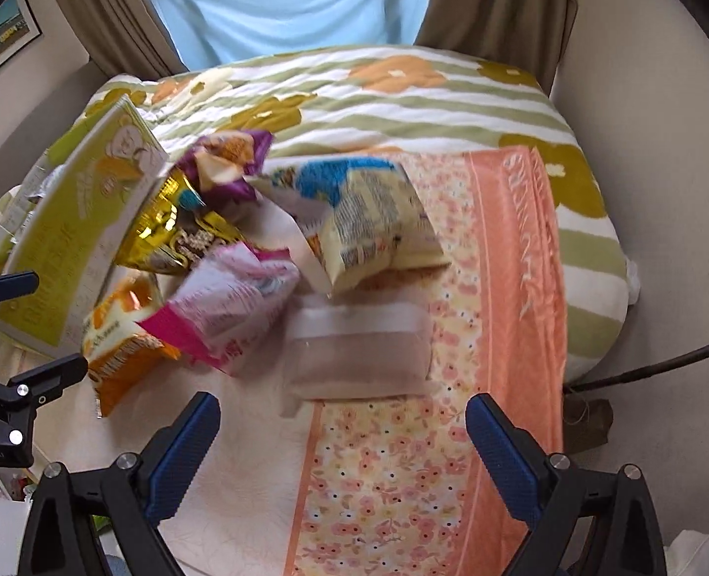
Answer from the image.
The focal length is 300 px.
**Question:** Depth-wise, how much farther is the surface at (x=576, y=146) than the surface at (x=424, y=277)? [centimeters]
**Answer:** ~30.2 cm

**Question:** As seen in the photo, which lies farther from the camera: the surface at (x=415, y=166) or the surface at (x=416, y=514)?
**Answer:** the surface at (x=415, y=166)

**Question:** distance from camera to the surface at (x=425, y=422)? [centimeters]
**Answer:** ~17.3 cm

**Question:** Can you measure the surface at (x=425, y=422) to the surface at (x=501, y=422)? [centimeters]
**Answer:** ~9.7 cm

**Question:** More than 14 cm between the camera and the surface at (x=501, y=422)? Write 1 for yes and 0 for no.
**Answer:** 0

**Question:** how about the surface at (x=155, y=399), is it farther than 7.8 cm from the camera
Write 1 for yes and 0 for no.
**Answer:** 1

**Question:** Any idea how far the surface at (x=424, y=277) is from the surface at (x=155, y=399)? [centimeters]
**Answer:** ~23.0 cm

